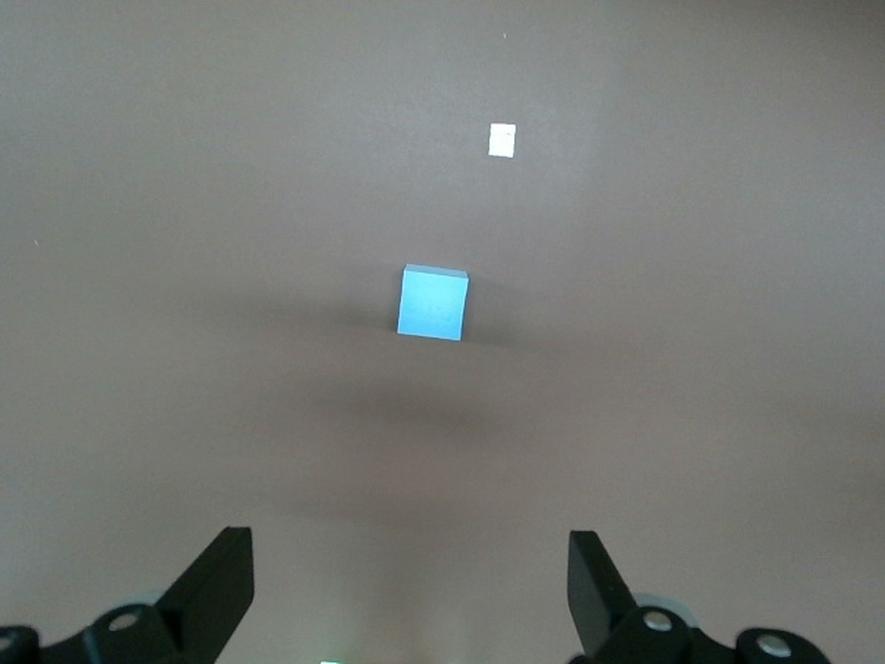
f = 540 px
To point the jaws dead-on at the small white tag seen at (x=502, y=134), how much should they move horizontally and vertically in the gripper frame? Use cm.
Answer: Go 6 cm right and 23 cm up.
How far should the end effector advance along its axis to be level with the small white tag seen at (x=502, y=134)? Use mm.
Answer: 373 mm more.
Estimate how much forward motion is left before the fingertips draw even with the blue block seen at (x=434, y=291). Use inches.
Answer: 14 in.
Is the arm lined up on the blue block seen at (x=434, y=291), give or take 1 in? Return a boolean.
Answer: false
